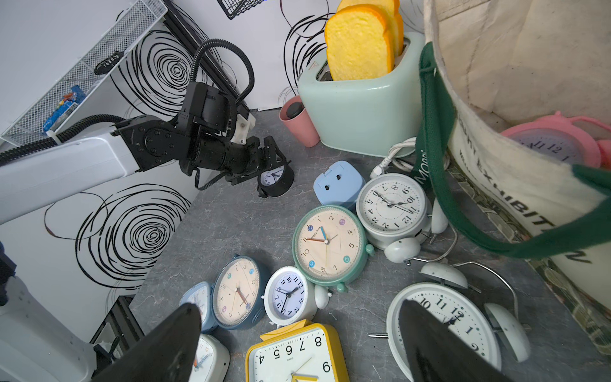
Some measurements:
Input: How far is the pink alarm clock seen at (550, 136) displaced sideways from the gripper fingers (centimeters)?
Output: Around 31.5 centimeters right.
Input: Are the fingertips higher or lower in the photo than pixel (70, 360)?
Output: The fingertips are higher in the photo.
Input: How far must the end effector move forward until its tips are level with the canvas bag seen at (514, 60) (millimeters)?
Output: About 277 millimeters, forward only.
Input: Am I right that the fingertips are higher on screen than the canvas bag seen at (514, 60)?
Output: No.
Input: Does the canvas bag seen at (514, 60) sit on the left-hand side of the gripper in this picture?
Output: No
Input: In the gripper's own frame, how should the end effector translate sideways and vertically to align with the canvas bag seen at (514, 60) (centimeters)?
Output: Go 29.5 centimeters right and 10.6 centimeters up.
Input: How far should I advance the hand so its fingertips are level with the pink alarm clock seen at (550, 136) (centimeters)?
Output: It's 20.8 centimeters.
